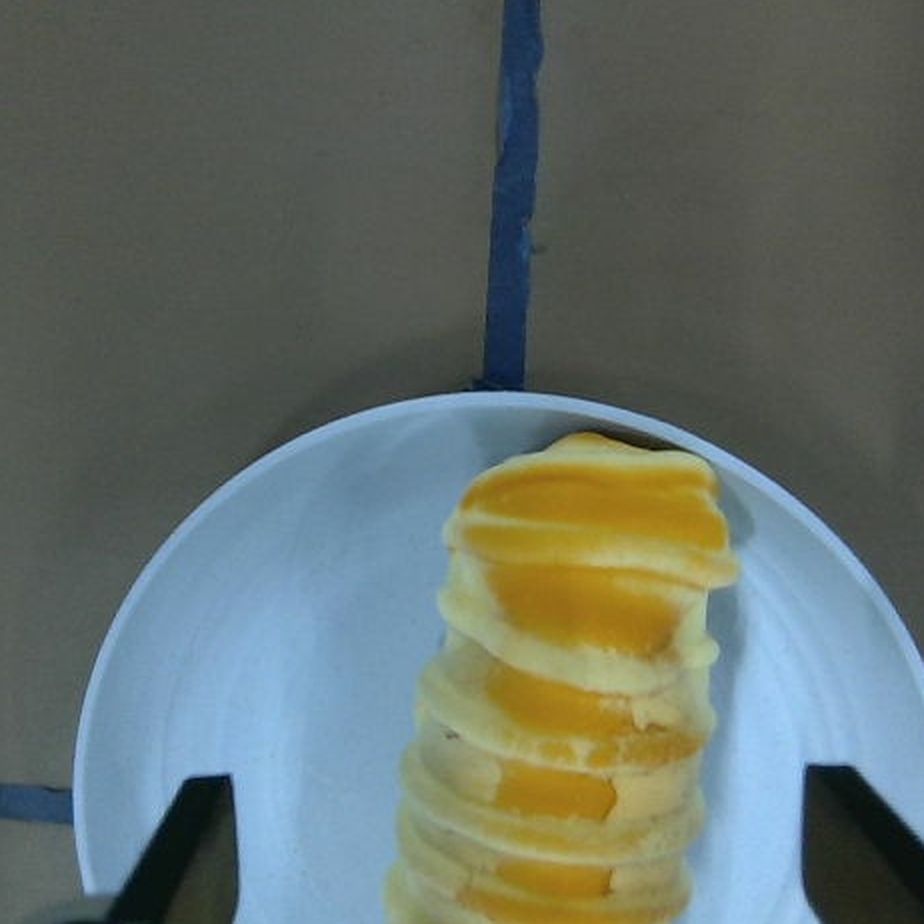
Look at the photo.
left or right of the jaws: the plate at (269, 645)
Left
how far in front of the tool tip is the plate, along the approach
About 7.6 cm
